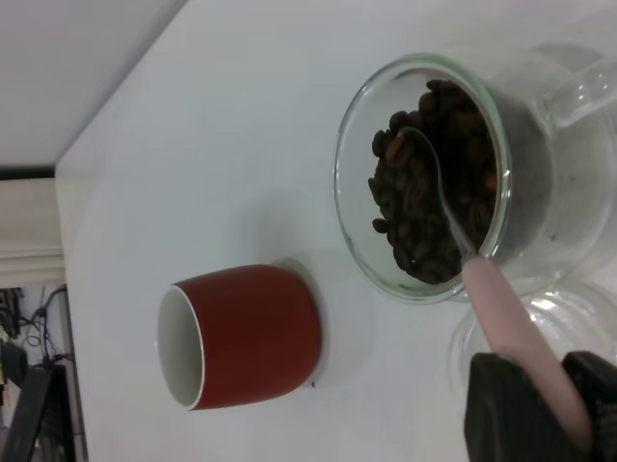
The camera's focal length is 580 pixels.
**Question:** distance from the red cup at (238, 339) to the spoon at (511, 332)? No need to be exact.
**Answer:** approx 24 cm

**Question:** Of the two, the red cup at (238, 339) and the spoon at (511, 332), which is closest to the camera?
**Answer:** Pretty sure it's the spoon.

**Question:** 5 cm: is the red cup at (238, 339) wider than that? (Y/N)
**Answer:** Y

